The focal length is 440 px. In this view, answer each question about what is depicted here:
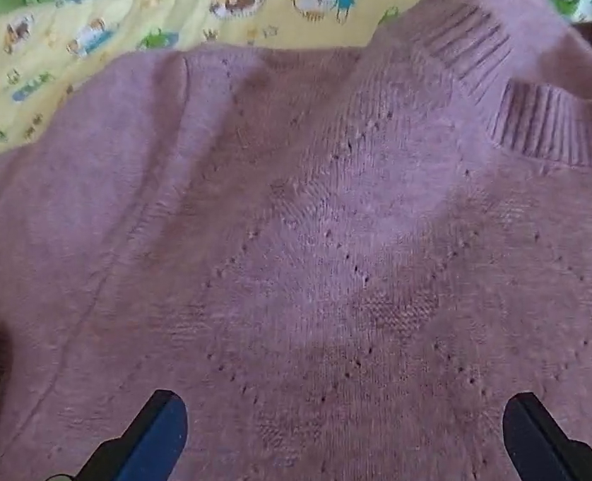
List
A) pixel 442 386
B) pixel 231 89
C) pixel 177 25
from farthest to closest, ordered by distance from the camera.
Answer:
pixel 177 25 → pixel 231 89 → pixel 442 386

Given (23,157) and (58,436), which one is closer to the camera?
(58,436)

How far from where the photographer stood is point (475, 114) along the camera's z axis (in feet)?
0.506

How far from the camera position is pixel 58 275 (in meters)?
0.161

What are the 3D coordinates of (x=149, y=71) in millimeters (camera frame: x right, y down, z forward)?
(-71, -81, 191)

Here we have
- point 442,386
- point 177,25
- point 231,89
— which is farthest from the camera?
point 177,25

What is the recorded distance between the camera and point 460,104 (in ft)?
0.508

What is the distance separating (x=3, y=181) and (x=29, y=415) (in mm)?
115

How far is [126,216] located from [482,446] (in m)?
0.153

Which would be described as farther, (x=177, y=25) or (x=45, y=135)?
(x=177, y=25)

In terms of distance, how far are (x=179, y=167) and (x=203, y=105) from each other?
30 millimetres

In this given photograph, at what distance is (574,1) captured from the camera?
242 mm

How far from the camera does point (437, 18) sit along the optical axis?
170 mm

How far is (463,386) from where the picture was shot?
12.5cm

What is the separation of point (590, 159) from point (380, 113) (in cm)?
8.8

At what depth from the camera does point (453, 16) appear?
0.169m

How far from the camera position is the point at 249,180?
0.522 ft

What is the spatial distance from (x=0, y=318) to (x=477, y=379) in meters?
0.187

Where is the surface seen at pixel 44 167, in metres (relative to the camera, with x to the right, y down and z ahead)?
(-0.119, -0.036, 0.180)

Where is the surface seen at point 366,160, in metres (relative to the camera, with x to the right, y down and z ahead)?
(0.024, -0.028, 0.150)

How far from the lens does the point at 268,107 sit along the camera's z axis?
0.563ft

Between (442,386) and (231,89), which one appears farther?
(231,89)

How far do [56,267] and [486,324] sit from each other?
0.544ft
